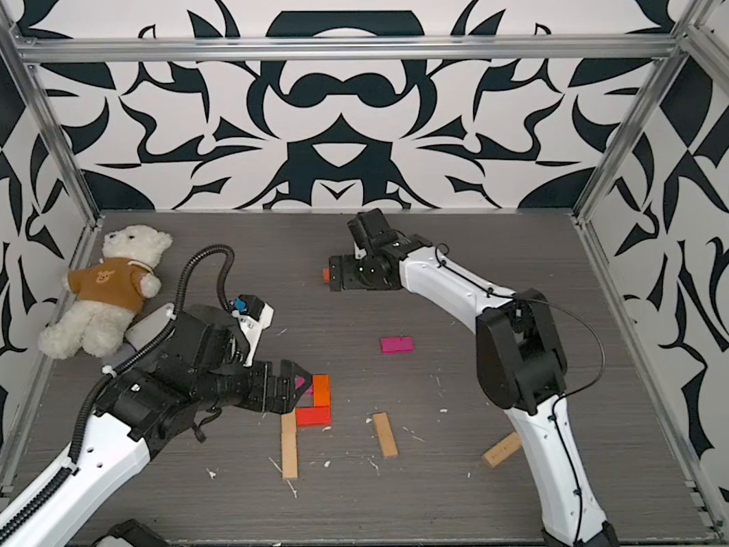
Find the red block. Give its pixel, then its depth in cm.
(318, 416), 91.3 cm
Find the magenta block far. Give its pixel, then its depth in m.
(389, 344), 1.000 m
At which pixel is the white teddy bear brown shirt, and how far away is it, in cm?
(109, 292), 99.6 cm
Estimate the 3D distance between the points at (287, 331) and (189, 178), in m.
0.44
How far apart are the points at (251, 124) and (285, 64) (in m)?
0.16
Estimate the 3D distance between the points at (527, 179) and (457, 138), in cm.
21.7
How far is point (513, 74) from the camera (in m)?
1.01
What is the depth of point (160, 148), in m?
1.14
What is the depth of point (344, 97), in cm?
104.4
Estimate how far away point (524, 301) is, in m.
0.63
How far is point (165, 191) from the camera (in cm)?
123.1
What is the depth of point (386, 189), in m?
1.24
